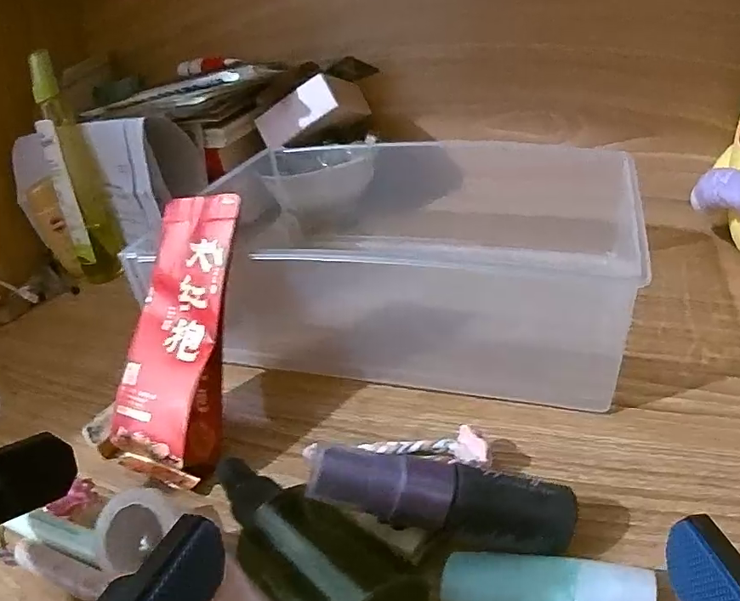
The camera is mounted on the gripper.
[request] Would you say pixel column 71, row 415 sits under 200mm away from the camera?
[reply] no
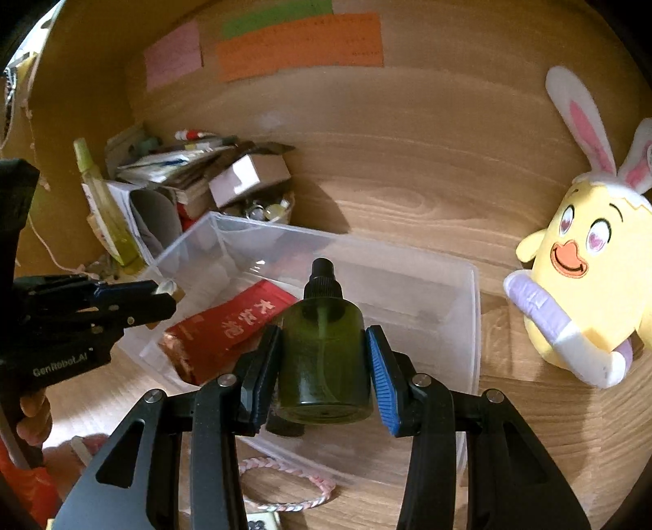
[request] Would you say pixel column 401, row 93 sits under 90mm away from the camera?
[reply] no
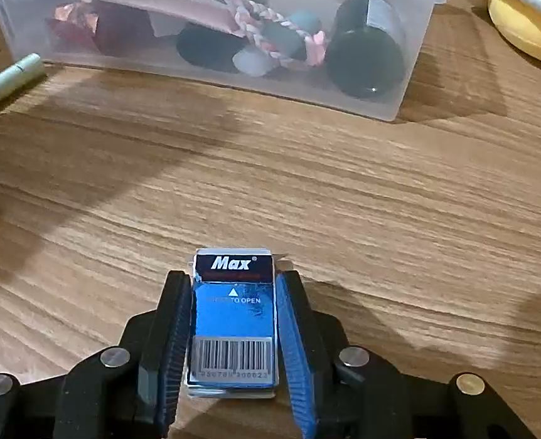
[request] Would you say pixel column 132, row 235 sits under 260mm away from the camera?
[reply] yes
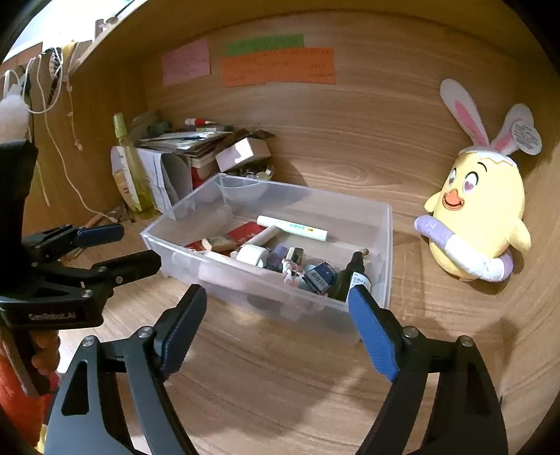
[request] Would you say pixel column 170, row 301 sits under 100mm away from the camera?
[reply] no
